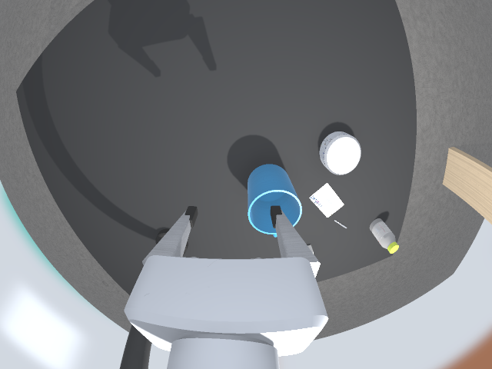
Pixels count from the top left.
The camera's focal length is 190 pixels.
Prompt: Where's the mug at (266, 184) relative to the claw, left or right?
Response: Right, judging by the image.

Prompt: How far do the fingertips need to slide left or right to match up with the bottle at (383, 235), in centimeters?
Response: Roughly 37.5 centimeters to the right for the bottle at (383, 235).

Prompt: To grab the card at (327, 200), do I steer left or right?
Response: Right for the card at (327, 200).

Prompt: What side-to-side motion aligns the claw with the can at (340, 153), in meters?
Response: 0.194 meters to the right to line up with the can at (340, 153).

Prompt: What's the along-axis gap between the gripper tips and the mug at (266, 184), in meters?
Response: Approximately 0.129 meters.

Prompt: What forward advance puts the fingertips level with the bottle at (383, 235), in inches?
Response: I'd say 5.9 inches.

